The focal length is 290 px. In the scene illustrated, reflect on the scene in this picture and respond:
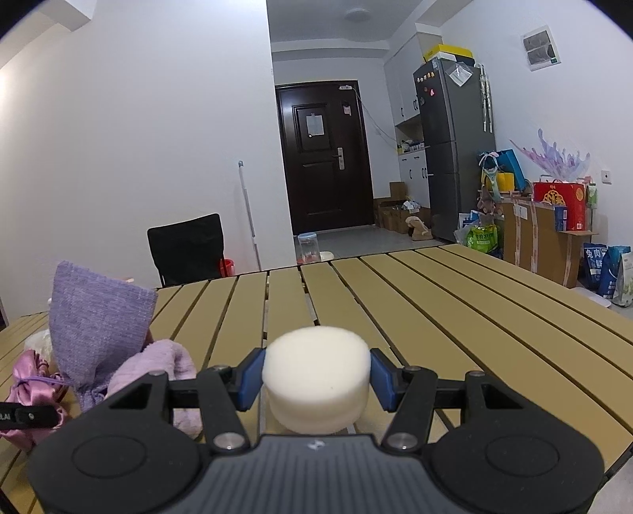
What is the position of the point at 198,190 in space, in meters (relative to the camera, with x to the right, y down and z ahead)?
(-0.703, -0.563, 1.572)

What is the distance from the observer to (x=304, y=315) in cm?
35.4

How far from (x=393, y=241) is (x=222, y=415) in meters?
3.09

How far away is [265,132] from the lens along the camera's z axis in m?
1.52

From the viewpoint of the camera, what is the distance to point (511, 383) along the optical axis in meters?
0.18

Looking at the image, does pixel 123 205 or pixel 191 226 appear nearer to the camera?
pixel 191 226

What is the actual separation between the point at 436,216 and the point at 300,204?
1.88 metres

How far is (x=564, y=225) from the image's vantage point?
1.20 metres

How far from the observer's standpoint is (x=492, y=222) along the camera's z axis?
212.9cm

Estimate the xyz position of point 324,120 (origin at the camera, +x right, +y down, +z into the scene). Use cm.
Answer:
(8.4, -227.8, 359.9)

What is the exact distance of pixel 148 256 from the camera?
1635 mm

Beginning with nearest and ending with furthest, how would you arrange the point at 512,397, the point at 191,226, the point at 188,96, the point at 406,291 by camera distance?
the point at 512,397
the point at 406,291
the point at 191,226
the point at 188,96

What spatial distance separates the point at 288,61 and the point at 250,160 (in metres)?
3.00

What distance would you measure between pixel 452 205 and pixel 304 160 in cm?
216.2

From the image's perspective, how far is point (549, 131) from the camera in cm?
149.3

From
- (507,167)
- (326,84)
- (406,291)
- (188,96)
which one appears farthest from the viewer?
(326,84)

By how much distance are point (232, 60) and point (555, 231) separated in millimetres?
2134

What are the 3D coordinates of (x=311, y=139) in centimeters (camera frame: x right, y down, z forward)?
(-8.3, -199.5, 366.1)

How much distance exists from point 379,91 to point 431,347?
442.4 centimetres

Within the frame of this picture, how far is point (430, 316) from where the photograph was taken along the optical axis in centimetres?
30.7

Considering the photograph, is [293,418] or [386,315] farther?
[386,315]

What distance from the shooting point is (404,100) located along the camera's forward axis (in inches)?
123.72

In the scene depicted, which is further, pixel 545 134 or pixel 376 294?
pixel 545 134
